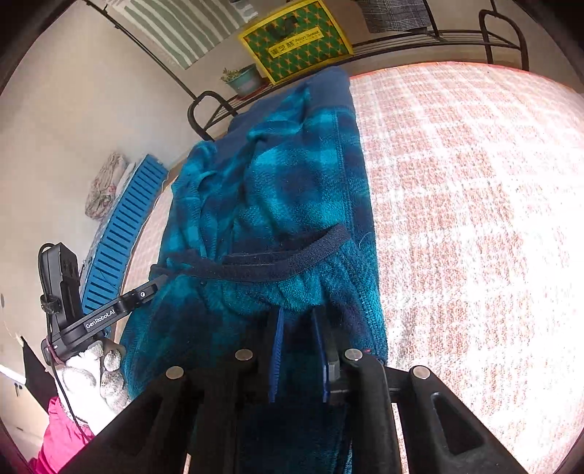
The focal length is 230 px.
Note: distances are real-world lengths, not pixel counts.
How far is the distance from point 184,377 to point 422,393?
81mm

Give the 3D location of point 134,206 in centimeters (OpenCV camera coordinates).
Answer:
(-131.3, -37.8, 146.1)

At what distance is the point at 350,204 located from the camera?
5.55 inches

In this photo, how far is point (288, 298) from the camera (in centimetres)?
12.0

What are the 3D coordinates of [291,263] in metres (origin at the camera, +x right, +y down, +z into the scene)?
(-0.002, 0.006, 0.122)

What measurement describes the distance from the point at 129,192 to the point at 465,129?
202.0 centimetres

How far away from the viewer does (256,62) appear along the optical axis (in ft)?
1.99

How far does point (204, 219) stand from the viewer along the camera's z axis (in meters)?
0.23

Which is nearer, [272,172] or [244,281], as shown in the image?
[244,281]

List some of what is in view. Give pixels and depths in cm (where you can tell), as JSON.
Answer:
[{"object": "blue slatted crate", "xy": [120, 233], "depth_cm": 135.1}, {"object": "white knit glove", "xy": [91, 375]}]

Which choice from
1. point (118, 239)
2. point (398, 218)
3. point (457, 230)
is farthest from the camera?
point (118, 239)

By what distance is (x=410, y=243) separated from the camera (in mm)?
141

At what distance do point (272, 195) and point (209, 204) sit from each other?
11.6cm

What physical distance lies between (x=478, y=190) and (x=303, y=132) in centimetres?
15.8

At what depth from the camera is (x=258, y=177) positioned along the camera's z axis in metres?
0.17

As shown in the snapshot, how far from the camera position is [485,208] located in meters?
0.12

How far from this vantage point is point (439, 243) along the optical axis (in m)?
0.13

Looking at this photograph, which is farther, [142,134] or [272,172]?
[142,134]
